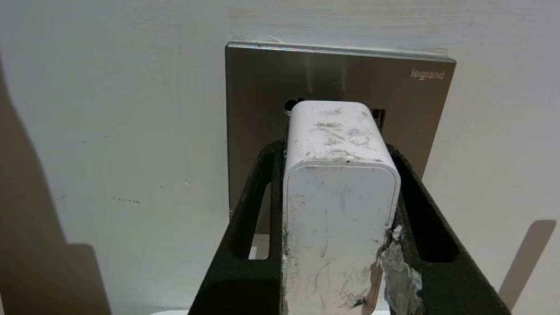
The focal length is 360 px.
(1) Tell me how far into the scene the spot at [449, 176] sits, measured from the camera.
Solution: Somewhere near 16.5 cm.
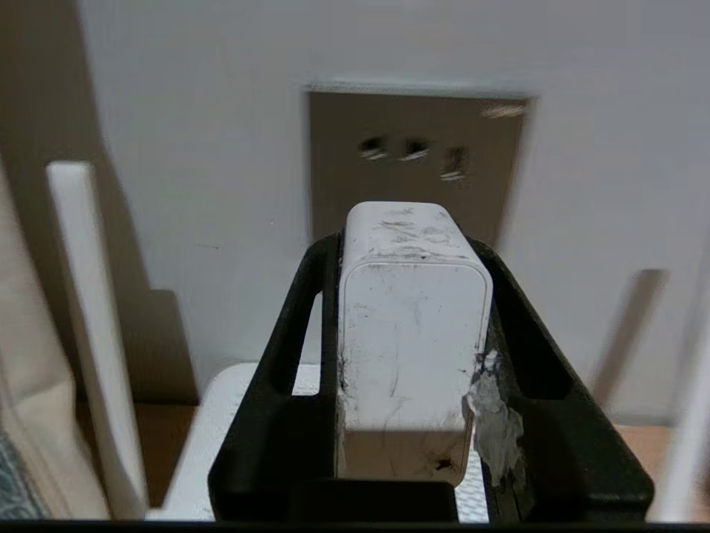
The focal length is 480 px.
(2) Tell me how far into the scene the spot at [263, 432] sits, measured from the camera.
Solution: Somewhere near 7.4 cm.
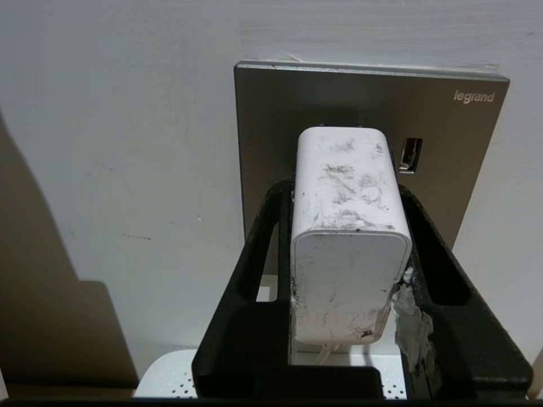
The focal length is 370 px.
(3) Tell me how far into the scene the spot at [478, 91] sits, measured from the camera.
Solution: Somewhere near 10.9 cm.
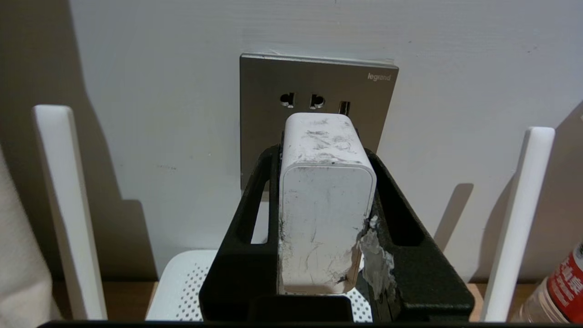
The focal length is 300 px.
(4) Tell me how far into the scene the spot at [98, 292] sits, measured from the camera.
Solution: Somewhere near 15.2 cm.
